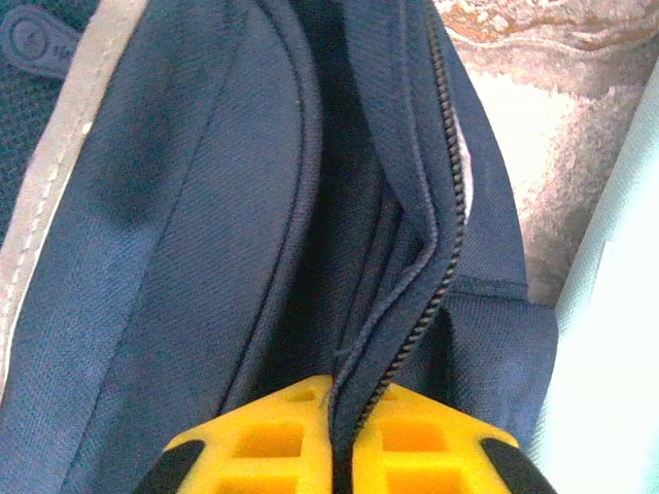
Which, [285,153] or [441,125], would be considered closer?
[441,125]

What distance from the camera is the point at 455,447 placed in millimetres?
61

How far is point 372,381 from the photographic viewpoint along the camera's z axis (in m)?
0.07

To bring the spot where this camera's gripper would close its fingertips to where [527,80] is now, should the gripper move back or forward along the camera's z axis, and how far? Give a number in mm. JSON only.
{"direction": "forward", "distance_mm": 59}

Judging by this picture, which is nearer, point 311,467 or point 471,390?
point 311,467

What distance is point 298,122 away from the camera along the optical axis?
0.10 meters

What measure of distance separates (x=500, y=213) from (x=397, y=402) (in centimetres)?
6.5

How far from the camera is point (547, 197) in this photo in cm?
15.2

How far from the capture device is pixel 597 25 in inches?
5.87

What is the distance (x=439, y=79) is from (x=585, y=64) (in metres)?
0.12

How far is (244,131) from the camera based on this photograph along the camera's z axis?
10.6 cm

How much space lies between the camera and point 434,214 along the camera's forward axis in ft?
0.22

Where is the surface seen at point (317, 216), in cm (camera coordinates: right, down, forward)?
(-0.3, -0.9, 11.4)

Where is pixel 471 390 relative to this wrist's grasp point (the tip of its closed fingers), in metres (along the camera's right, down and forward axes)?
(0.032, -0.001, 0.001)

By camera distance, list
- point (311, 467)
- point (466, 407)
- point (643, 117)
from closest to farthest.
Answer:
point (311, 467) → point (466, 407) → point (643, 117)

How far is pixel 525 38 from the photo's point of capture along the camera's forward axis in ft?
0.50

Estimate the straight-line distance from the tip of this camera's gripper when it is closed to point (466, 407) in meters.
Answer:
0.03

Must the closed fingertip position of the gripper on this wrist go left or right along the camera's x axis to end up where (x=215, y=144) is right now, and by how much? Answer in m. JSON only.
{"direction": "left", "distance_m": 0.031}

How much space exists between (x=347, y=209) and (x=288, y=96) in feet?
0.11

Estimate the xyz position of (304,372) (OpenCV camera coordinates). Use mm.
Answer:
(-6, 35, 112)

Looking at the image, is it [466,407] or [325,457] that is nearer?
[325,457]

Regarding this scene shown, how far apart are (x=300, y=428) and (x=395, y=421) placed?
17mm

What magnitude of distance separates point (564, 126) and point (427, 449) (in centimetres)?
13.5

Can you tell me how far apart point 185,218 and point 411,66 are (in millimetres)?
68

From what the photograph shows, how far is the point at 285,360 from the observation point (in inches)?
4.43

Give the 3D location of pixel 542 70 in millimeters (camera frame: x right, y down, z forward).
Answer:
(82, -67, 151)

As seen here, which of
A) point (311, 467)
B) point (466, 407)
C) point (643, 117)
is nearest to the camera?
point (311, 467)
